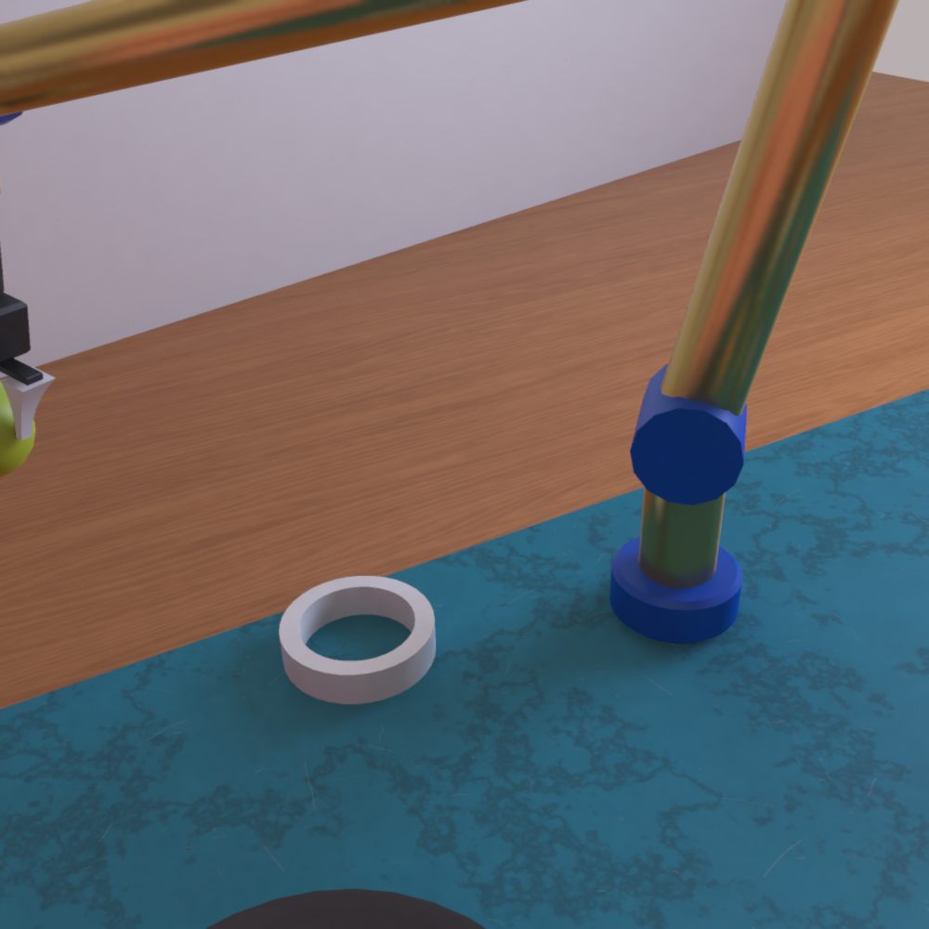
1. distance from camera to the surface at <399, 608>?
70.6 cm or so.
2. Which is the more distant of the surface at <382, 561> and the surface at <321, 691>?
The surface at <382, 561> is more distant.
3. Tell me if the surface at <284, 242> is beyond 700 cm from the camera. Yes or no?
no
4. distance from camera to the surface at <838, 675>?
It's about 65.7 cm away.
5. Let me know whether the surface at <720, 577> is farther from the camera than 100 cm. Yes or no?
no
